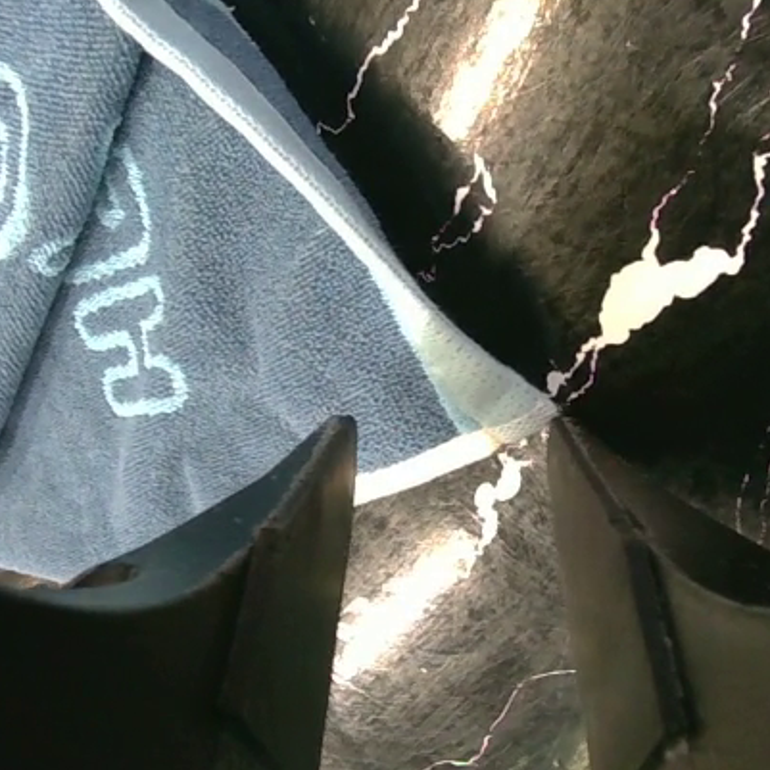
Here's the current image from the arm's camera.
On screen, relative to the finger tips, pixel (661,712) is lower.
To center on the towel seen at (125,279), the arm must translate left.
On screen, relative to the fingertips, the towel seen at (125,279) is higher.
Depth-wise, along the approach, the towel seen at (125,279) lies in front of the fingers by 4.8 cm.
